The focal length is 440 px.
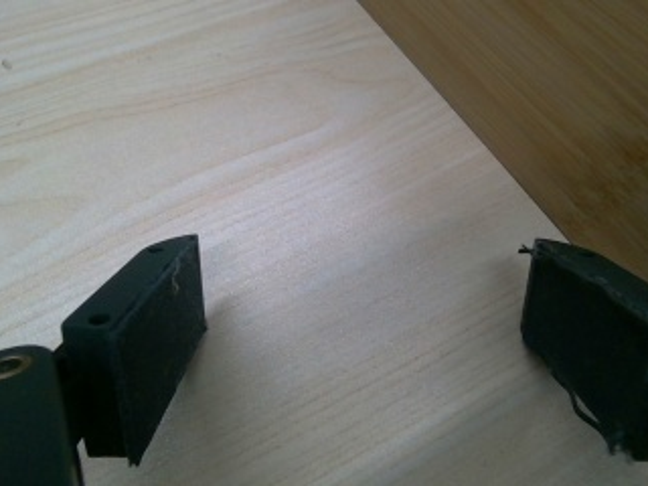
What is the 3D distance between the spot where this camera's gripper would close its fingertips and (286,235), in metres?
0.022

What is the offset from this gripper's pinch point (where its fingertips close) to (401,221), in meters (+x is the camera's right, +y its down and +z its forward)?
(0.010, -0.013, 0.003)

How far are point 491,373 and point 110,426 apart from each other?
0.076 metres

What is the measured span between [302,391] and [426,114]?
0.089 m

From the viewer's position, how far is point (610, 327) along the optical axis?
2.63 inches

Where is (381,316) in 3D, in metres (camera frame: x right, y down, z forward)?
(0.014, 0.017, 0.104)

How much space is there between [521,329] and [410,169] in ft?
0.169

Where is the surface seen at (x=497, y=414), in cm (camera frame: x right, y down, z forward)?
(3.7, 3.7, 9.4)

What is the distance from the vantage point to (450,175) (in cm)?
12.3

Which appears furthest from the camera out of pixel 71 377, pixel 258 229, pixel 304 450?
pixel 258 229

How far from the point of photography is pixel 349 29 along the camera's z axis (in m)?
0.153

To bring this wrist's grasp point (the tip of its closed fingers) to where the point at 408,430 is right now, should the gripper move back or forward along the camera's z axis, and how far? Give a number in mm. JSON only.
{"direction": "back", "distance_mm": 21}

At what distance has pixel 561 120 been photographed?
100mm

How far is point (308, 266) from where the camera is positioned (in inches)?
4.33

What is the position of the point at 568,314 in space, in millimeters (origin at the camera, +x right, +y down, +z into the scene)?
(43, 13, 77)

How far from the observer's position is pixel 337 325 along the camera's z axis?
0.338ft

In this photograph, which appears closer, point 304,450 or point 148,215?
point 304,450

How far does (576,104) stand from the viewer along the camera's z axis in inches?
3.73

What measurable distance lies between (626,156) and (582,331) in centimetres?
4.0

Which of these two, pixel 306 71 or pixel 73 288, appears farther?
pixel 306 71

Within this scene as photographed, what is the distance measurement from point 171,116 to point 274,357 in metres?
0.081

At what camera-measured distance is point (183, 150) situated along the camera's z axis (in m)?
0.128

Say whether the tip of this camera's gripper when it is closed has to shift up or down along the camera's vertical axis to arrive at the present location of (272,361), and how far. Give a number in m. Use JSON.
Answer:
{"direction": "down", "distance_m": 0.019}

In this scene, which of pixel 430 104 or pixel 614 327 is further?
pixel 430 104

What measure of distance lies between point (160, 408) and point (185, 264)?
0.086ft

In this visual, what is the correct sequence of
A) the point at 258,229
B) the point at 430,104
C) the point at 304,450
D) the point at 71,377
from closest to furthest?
the point at 71,377, the point at 304,450, the point at 258,229, the point at 430,104

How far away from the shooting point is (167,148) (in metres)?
0.128
